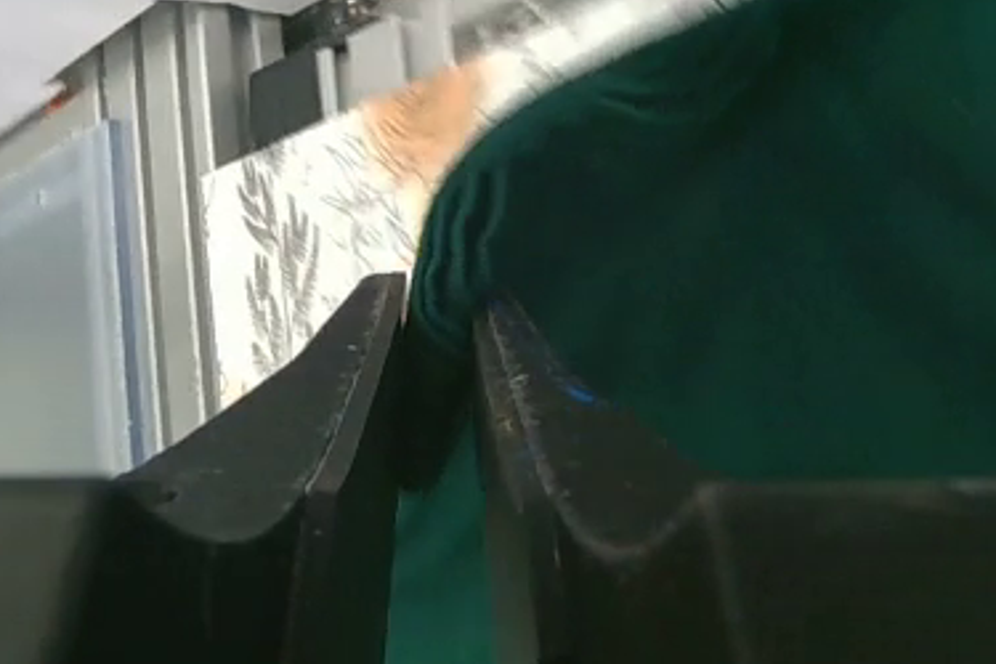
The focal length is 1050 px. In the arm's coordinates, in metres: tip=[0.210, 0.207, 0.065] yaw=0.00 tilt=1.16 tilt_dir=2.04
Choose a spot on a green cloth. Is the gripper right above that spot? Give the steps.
Green cloth: at (957, 205)
Spot straight below the gripper: (571, 304)
Gap right in the image ≈ 0.052 m
Gap up in the image ≈ 0.016 m
Image right, in the arm's axes = (cos(yaw), sin(yaw)) = (cos(0.00), sin(0.00)) = (1.000, 0.000)
Image up, in the arm's axes = (-sin(yaw), cos(yaw)) = (0.000, 1.000)
Move = gap right × image right + gap up × image up = 0.052 × (1.000, 0.000) + 0.016 × (0.000, 1.000) = (0.052, 0.016) m
Goal = tip + move = (0.210, 0.207) + (0.052, 0.016) = (0.262, 0.223) m
Distance to move = √(0.052² + 0.016²) = 0.054 m
Lined up (within 0.02 m)? 0.054 ≥ 0.02, so no
